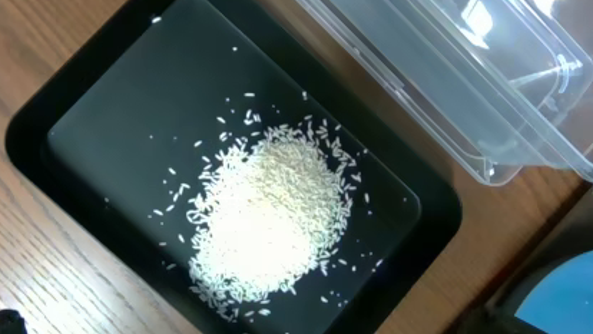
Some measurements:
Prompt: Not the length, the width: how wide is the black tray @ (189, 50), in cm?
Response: 20.2 centimetres

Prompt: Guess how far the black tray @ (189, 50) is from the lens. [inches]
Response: 13.7 inches

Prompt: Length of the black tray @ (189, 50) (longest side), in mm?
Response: 287 millimetres

